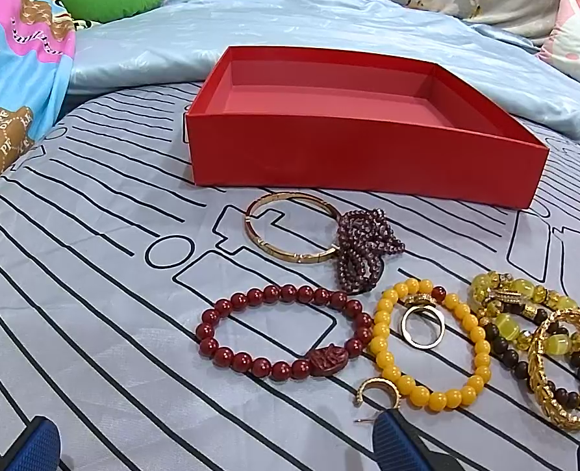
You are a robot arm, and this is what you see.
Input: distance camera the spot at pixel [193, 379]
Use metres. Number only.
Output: 0.142
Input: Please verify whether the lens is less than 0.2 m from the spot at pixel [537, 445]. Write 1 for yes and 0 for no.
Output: 1
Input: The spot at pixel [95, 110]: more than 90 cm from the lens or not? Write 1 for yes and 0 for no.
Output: 0
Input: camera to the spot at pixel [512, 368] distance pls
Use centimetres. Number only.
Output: 15.5
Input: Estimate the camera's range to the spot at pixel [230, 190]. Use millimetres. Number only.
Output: 249
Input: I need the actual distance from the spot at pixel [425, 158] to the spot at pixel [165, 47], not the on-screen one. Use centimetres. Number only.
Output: 37.5
